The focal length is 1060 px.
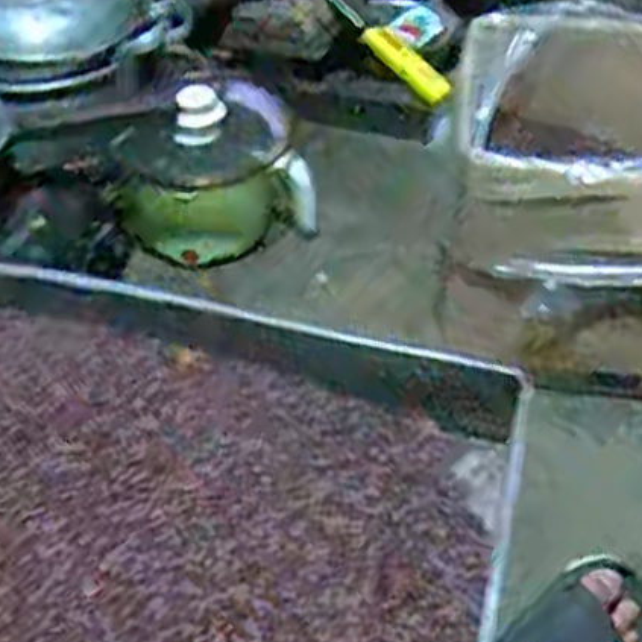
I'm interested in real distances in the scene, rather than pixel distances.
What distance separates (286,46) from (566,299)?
66.0 centimetres

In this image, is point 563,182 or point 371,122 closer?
point 563,182

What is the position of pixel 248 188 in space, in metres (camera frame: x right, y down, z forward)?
(-0.088, -0.160, 1.283)

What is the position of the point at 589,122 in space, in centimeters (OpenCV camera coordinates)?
(30.6, -22.6, 120.5)

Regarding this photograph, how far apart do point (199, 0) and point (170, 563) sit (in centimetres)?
102.9

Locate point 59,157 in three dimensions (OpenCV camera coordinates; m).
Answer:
(-0.303, -0.190, 1.228)

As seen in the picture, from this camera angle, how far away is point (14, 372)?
59.1 centimetres

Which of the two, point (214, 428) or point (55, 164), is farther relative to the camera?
point (55, 164)

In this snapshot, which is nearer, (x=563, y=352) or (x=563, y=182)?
(x=563, y=182)

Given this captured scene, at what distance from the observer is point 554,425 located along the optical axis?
3.771 feet

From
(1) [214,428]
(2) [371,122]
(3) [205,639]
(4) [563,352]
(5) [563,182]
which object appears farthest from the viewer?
(2) [371,122]

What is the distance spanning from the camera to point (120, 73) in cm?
127.1

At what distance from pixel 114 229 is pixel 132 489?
0.757 m

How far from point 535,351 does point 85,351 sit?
623 millimetres

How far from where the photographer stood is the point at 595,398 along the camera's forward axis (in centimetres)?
114.6

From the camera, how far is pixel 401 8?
161.3 cm

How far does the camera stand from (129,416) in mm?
574

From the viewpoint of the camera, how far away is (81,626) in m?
0.489

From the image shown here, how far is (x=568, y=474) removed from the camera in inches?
45.80

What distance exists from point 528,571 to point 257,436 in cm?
69.8

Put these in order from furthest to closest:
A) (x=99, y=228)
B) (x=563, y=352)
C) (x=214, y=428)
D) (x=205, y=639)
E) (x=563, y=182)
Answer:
(x=99, y=228) → (x=563, y=352) → (x=563, y=182) → (x=214, y=428) → (x=205, y=639)

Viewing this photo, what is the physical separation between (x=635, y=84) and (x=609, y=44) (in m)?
0.054

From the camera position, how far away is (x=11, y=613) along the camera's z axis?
493 millimetres
